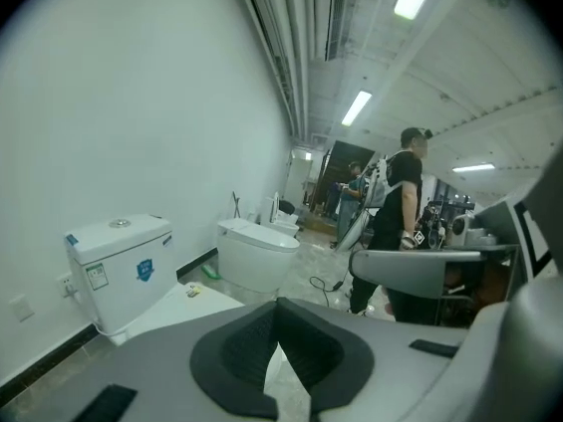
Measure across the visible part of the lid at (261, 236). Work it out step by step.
Physical size ≈ 63.5 cm
Endpoints: (220, 222), (296, 248)
Size in the image = √((296 − 220)² + (248 − 222)²) = 80 px
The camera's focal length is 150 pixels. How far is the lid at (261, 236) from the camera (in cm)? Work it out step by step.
Depth = focal length × physical size ÷ size in the image = 150 × 63.5 ÷ 80 = 119.1 cm
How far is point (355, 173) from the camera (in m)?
2.51
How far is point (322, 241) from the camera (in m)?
3.11
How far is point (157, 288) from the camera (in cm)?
42.4
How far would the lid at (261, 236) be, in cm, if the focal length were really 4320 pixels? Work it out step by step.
Depth = focal length × physical size ÷ size in the image = 4320 × 63.5 ÷ 80 = 3429.0 cm
